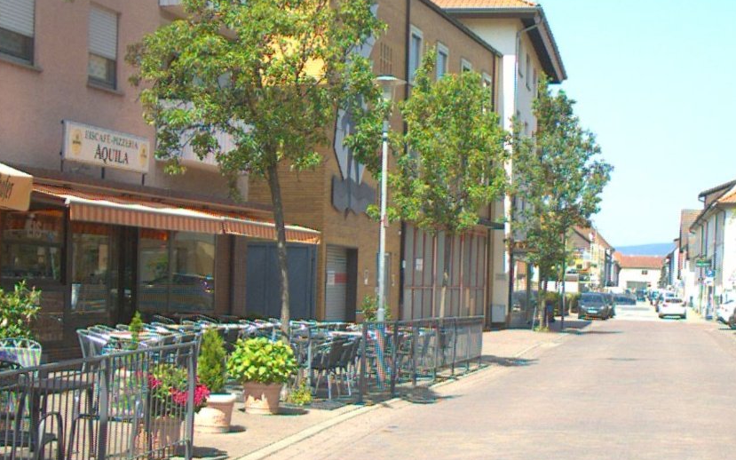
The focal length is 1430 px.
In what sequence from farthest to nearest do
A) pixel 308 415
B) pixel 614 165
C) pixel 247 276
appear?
pixel 614 165 → pixel 247 276 → pixel 308 415

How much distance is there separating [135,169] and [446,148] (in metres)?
7.00

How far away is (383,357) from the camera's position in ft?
73.5

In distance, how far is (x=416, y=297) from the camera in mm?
45023

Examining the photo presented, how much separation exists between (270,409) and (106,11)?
11390 mm

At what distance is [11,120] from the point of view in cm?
2246

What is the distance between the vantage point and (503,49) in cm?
5608

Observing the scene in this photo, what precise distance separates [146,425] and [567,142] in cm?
4347

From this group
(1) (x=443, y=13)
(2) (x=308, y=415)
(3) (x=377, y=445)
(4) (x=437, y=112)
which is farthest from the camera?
(1) (x=443, y=13)

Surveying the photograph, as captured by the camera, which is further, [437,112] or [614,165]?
[614,165]

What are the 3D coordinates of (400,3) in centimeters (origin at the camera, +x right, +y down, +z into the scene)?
(96, -640, 4300)

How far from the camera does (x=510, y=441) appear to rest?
14538mm

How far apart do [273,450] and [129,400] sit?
1.58 metres

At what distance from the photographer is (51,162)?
23689 mm

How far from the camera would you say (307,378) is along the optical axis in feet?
59.4

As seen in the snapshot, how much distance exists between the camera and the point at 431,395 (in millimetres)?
21140

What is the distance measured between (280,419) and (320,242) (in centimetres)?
2071

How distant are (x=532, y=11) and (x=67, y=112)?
3334cm

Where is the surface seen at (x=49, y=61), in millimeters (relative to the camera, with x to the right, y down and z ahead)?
(-5226, -2623, 23575)

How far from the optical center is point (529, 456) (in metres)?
13.3

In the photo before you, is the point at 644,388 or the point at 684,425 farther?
the point at 644,388

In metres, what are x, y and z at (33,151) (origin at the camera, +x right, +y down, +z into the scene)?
(-5.40, -1.21, 23.12)

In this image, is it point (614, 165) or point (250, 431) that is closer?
point (250, 431)
